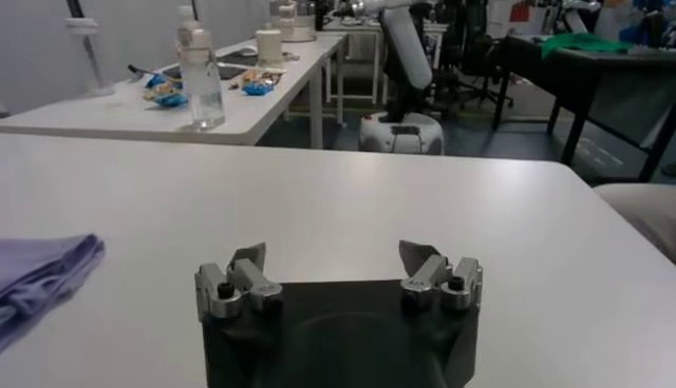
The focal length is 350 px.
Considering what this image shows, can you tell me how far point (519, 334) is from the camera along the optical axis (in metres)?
0.302

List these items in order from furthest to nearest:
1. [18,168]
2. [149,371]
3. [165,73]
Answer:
[165,73] > [18,168] > [149,371]

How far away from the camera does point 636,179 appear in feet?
6.914

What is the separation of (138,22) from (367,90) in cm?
238.2

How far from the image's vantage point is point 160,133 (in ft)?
2.396

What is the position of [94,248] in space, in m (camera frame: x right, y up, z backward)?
(-0.279, -0.057, -0.392)

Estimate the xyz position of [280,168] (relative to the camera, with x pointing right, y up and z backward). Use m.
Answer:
(-0.101, 0.049, -0.576)

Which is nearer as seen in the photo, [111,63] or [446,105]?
[111,63]

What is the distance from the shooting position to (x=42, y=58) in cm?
161.8

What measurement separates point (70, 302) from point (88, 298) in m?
0.015

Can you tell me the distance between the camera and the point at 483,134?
295.8 centimetres

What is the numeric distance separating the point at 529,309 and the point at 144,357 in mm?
339

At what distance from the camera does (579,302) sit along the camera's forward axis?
334mm

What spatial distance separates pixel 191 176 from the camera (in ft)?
1.808

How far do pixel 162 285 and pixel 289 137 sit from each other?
8.747 feet

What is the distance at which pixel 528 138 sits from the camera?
2878 mm

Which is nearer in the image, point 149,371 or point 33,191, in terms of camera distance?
point 149,371

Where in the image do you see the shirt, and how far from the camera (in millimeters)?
(42,269), 361 millimeters
